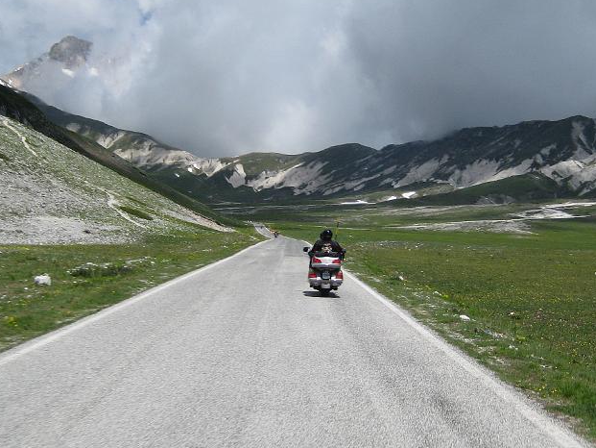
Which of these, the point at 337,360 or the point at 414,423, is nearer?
the point at 414,423

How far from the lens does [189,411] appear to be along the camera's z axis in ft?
24.3

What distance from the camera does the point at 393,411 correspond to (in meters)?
7.46

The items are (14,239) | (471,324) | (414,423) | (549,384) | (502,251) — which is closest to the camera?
(414,423)

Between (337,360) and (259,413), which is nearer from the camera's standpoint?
(259,413)

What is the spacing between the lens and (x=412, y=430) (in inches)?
265

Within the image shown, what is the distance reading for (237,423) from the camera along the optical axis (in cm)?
697

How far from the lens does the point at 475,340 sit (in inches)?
514

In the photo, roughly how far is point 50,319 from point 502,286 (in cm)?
2233

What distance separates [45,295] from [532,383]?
15.4 m

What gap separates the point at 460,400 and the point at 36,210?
2363 inches

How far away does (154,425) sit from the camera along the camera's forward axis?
6.92 meters

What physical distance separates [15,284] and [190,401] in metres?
16.1

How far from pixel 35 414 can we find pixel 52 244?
150 ft

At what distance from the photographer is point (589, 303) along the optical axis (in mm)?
23137

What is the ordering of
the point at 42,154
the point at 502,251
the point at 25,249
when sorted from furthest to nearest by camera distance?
the point at 42,154, the point at 502,251, the point at 25,249

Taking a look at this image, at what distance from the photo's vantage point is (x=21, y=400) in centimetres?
792

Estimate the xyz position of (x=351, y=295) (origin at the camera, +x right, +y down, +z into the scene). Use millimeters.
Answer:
(2150, 2810, 21763)

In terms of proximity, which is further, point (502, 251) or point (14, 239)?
point (502, 251)

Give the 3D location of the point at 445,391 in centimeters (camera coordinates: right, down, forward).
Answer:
(230, 260, 848)

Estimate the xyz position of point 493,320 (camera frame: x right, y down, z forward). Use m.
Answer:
(6.16, 3.03, 17.01)

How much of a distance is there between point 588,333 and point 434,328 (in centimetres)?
524

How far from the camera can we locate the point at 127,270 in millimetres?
27951
